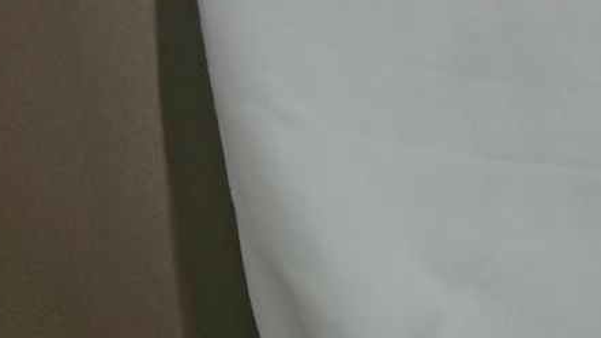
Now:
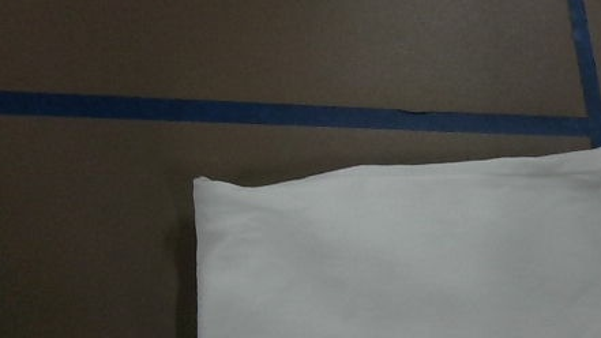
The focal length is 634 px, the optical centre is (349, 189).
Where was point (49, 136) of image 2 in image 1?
out of view
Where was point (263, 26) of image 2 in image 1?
out of view
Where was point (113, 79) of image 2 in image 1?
out of view
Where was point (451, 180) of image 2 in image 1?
out of view
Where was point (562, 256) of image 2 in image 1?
out of view
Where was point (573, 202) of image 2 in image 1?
out of view
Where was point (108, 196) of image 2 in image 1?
out of view
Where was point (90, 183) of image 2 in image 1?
out of view
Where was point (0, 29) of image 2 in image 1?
out of view
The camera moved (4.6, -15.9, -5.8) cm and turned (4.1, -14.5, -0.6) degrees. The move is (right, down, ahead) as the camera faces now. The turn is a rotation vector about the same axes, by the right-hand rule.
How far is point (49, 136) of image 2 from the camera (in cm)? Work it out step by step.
Match in image 1: out of view, so can't triangulate
Depth ≈ 25.4 cm
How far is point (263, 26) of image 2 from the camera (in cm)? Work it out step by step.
Match in image 1: out of view, so can't triangulate
Depth ≈ 28.7 cm
